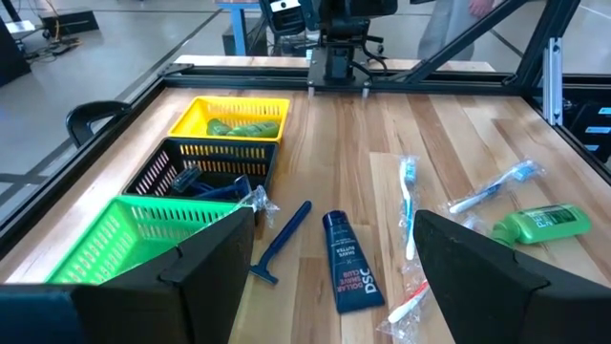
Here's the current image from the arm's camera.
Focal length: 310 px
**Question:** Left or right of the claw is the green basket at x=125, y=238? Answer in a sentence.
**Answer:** In the photo, the green basket at x=125, y=238 is found to the left of the gripper.

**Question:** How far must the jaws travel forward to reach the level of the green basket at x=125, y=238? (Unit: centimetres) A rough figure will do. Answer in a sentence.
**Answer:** Ignoring sideways offset, the green basket at x=125, y=238 is ahead of the fingertips along the gripper's axis by 19 centimetres.

